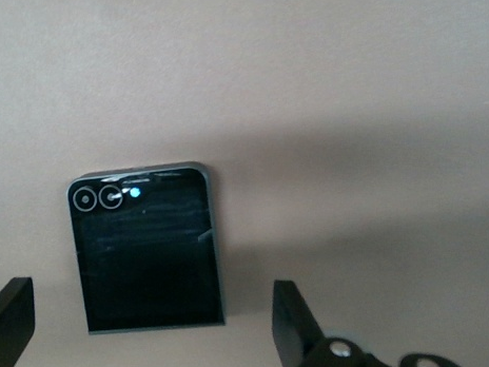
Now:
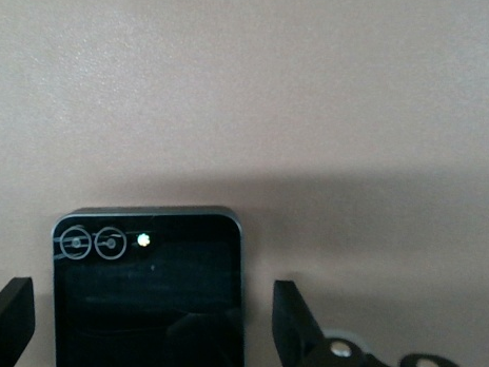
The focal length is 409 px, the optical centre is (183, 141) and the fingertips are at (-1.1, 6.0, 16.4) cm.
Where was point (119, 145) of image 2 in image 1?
[110, 122]
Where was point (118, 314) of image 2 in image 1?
[124, 249]
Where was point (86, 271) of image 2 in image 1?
[95, 219]
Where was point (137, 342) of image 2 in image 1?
[141, 268]
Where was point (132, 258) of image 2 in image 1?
[128, 206]
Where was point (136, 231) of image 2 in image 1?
[129, 186]
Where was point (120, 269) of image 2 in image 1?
[120, 215]
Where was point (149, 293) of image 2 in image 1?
[143, 231]
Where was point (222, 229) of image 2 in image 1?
[193, 178]
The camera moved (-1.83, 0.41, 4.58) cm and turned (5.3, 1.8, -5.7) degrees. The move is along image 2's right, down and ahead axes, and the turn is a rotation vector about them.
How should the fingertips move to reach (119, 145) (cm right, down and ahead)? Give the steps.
Match in image 1: (110, 122)
Lens distortion: small
Corrected for the turn = (110, 122) rotated by (-5.3, -1.8, 5.7) degrees = (97, 152)
Shift in x = 97 − 119 = -22 px
Pixels from centre = 97 − 183 = -86 px
Depth = (focal length × move right − pixels from centre × move ahead) ÷ shift = (409 × (-1.83) − (-86) × 4.58) ÷ (-22) = (-748.47 − (-393.88)) ÷ (-22) = -354.59 ÷ (-22) = 16.1 cm
Right of the camera = (x − centre x) × depth ÷ focal length = (119 − 183) × 16.1 ÷ 409 = -2.5 cm
Down from the camera = (y − centre y) × depth ÷ focal length = (145 − 141) × 16.1 ÷ 409 = 0.2 cm
Offset = (right, down, depth) − fingertips = (-2.5, 0.2, 16.1) − (-1.1, 6.0, 16.4) = (-1.4, -5.8, -0.3) cm
Between the fingers? no
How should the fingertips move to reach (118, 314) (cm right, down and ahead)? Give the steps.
Match in image 1: (124, 249)
Lens distortion: small
Corrected for the turn = (124, 249) rotated by (-5.3, -1.8, 5.7) degrees = (96, 284)
Shift in y = 284 − 314 = -30 px
Pixels from centre = 284 − 141 = 143 px
Depth = (focal length × move down − pixels from centre × move ahead) ÷ shift = (409 × 0.41 − 143 × 4.58) ÷ (-30) = (167.69 − 654.94) ÷ (-30) = -487.25 ÷ (-30) = 16.2 cm
Right of the camera = (x − centre x) × depth ÷ focal length = (118 − 183) × 16.2 ÷ 409 = -2.6 cm
Down from the camera = (y − centre y) × depth ÷ focal length = (314 − 141) × 16.2 ÷ 409 = 6.9 cm
Offset = (right, down, depth) − fingertips = (-2.6, 6.9, 16.2) − (-1.1, 6.0, 16.4) = (-1.5, 0.9, -0.2) cm
Between the fingers? yes
